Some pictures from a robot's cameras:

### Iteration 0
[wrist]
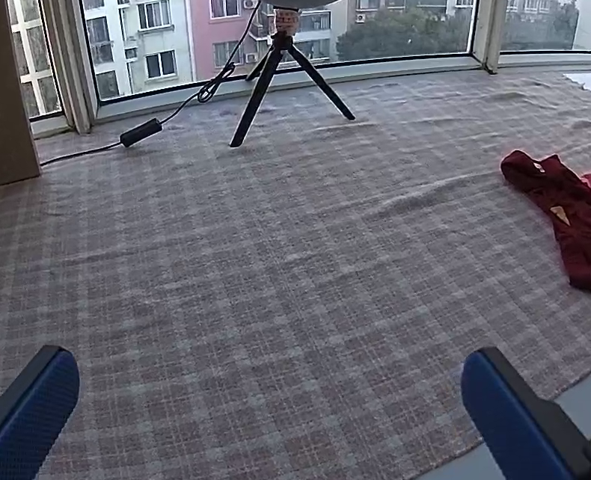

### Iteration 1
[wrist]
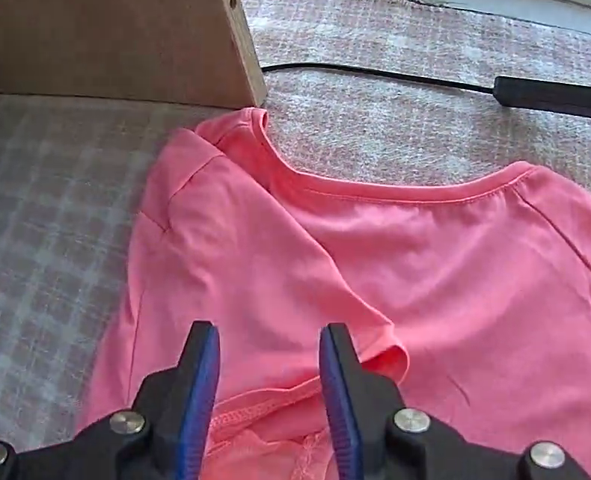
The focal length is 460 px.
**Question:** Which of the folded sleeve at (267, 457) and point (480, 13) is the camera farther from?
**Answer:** Point (480, 13)

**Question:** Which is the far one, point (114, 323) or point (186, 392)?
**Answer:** Point (114, 323)

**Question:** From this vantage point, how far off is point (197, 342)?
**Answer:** Approx. 10.7 cm

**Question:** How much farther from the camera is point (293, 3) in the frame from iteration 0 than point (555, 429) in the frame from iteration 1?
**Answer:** 42.2 cm

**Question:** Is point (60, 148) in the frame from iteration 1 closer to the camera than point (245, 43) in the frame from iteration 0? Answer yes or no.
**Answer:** Yes

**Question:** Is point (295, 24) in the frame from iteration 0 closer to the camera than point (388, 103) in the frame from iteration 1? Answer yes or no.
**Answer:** No

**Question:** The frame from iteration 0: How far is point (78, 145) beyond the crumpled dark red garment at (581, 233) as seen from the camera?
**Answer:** Approx. 19.1 cm

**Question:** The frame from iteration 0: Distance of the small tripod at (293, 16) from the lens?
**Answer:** Approx. 62.7 cm

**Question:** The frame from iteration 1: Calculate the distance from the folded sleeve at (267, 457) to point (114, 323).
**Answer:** Approx. 11.1 cm

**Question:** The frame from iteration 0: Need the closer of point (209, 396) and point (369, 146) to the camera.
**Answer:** Point (209, 396)

